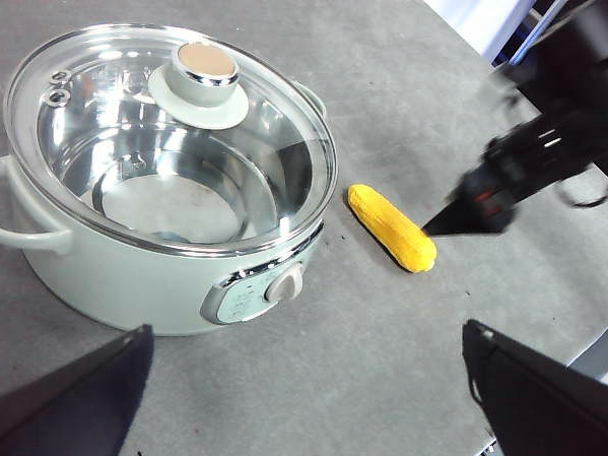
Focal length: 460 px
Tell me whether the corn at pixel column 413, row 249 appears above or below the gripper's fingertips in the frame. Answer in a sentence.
The corn at pixel column 413, row 249 appears above the gripper's fingertips in the frame.
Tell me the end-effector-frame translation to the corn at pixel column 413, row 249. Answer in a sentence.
The gripper should go 11.7 cm right, 11.4 cm down and 36.7 cm forward.
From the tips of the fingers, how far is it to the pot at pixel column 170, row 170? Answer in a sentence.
The gap is 38.2 cm.
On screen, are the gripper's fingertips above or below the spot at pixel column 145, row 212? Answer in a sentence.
The gripper's fingertips appear below the spot at pixel column 145, row 212 in the picture.
